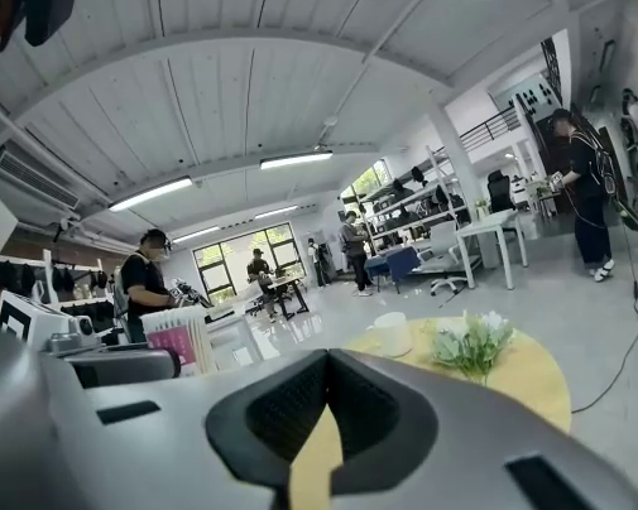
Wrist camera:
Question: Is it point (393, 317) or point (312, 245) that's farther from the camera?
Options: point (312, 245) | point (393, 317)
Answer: point (312, 245)

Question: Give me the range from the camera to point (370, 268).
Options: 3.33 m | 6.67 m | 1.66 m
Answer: 3.33 m

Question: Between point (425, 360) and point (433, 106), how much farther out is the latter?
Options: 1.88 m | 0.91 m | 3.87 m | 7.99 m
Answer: 1.88 m

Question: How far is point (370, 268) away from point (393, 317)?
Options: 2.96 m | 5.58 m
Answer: 2.96 m

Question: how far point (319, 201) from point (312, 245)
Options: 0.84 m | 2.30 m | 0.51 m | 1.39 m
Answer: 1.39 m

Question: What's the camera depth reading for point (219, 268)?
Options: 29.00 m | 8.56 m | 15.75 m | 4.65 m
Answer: 4.65 m

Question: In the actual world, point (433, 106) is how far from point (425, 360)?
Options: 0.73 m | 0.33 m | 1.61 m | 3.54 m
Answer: 3.54 m

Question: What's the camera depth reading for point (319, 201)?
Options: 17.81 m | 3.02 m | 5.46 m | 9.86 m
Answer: 5.46 m

